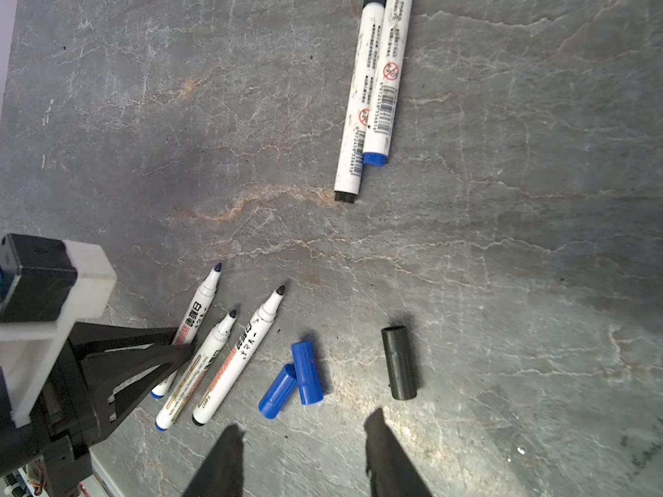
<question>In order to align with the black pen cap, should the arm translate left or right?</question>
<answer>Right</answer>
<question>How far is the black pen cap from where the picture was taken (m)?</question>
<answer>0.182 m</answer>
